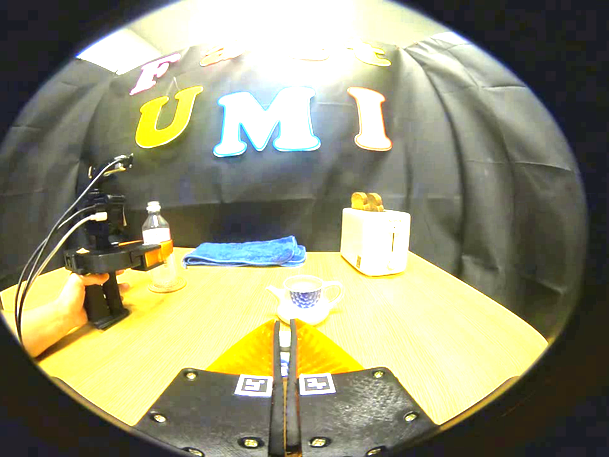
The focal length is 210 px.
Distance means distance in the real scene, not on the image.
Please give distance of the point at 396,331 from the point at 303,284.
Approximately 167 millimeters

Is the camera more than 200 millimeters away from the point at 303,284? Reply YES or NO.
YES

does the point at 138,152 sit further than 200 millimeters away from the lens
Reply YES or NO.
YES

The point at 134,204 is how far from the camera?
Approximately 593 millimeters

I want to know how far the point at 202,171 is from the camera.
Approximately 602 millimeters

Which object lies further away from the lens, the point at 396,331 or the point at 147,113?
The point at 147,113

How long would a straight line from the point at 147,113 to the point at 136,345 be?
Approximately 923 millimeters

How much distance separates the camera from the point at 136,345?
Approximately 155 millimeters

